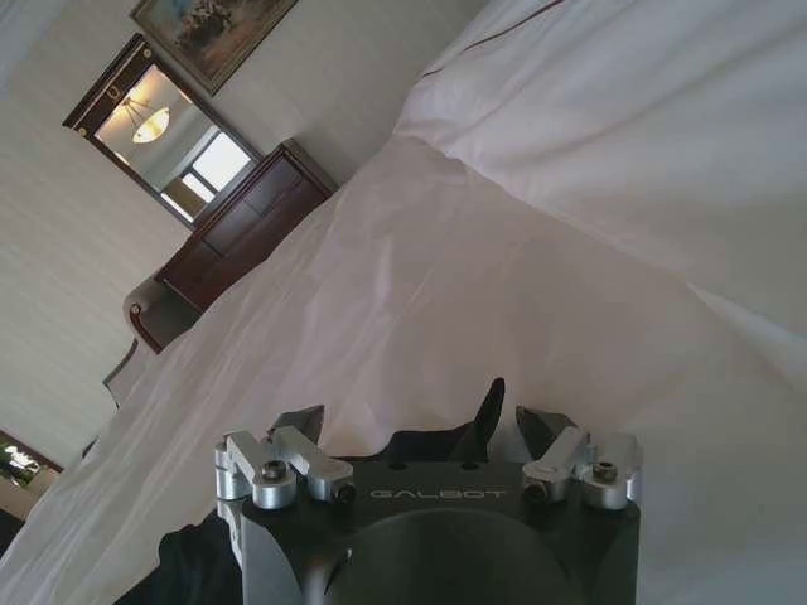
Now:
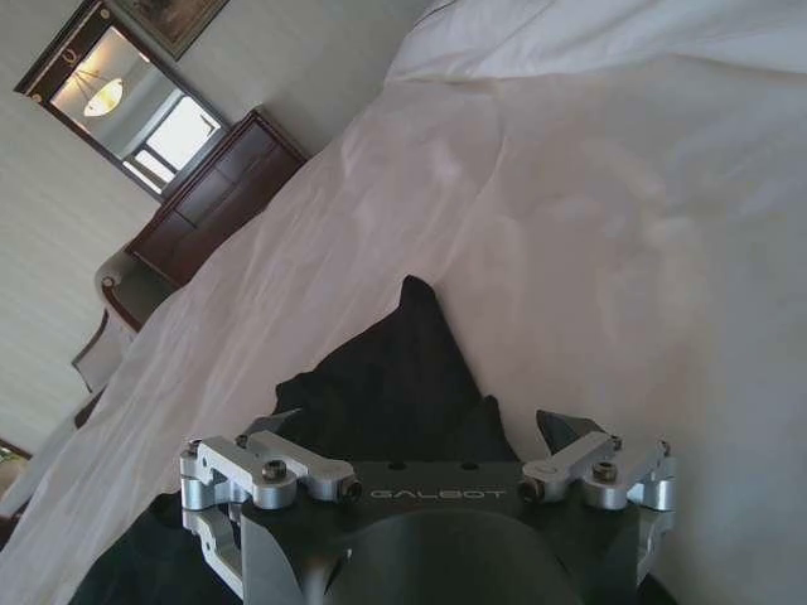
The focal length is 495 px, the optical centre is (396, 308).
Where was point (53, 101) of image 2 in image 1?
[98, 134]
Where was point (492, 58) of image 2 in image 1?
[457, 145]
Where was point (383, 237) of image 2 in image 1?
[314, 353]
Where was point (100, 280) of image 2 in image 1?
[128, 307]
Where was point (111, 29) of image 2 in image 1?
[153, 67]
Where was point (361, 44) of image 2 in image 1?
[391, 78]
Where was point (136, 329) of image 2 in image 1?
[157, 354]
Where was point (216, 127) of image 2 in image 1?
[247, 159]
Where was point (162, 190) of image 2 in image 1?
[193, 220]
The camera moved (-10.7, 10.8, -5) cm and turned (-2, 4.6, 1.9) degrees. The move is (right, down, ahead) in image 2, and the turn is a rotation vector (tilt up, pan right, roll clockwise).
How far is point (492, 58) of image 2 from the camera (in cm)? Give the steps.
In image 1: (457, 145)
Lens distortion: small
Corrected for the turn = (457, 145) rotated by (2, -4.6, -1.9) degrees = (412, 125)
Shift in x = 412 - 492 = -80 px
Pixels from centre = 412 - 396 = 16 px
Depth = (focal length · move right - pixels from centre · move ahead) / shift = (495 · (-10.7) - 16 · (-5)) / (-80) = (-5296.5 - (-80)) / (-80) = -5216.5 / (-80) = 65.2 cm
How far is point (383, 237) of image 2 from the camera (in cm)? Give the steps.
In image 1: (314, 353)
Lens distortion: small
Corrected for the turn = (314, 353) rotated by (2, -4.6, -1.9) degrees = (274, 340)
Shift in x = 274 - 383 = -109 px
Pixels from centre = 274 - 396 = -122 px
Depth = (focal length · move right - pixels from centre · move ahead) / shift = (495 · (-10.7) - (-122) · (-5)) / (-109) = (-5296.5 - 610) / (-109) = -5906.5 / (-109) = 54.2 cm
